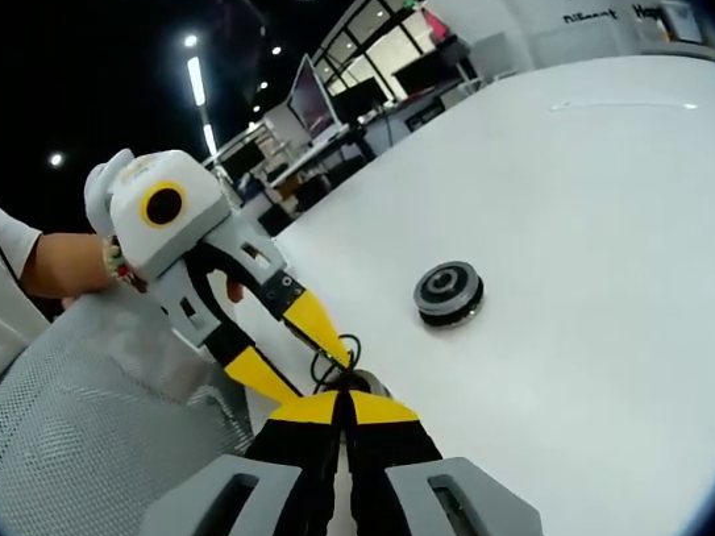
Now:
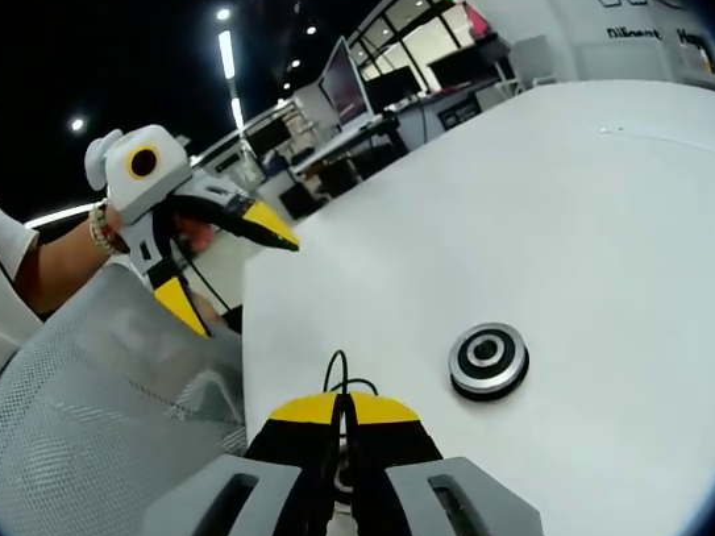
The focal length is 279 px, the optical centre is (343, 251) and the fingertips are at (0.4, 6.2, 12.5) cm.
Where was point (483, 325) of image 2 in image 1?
[442, 265]
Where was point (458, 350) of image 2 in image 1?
[421, 287]
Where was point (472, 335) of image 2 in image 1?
[432, 273]
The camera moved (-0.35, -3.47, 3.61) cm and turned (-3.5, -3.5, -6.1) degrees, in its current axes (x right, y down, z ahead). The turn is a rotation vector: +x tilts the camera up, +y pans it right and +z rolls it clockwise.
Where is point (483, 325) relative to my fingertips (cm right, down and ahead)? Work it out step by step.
Same point in image 1: (442, 265)
Lens distortion: too large to triangulate
Estimated depth ≈ 13.7 cm
Right of the camera ≈ 7.8 cm
Down from the camera ≈ 4.1 cm
Offset = (right, down, depth) − fingertips = (7.8, 4.1, 13.7) − (0.4, 6.2, 12.5) = (7.4, -2.1, 1.2) cm
If I closed now, would that point be between the fingertips? no
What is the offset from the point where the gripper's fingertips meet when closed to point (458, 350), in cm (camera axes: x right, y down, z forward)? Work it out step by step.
Same point in image 1: (421, 287)
Lens distortion: too large to triangulate
Estimated depth ≈ 13.3 cm
Right of the camera ≈ 6.1 cm
Down from the camera ≈ 5.3 cm
Offset = (right, down, depth) − fingertips = (6.1, 5.3, 13.3) − (0.4, 6.2, 12.5) = (5.7, -0.9, 0.8) cm
If I closed now, would that point be between the fingertips? no
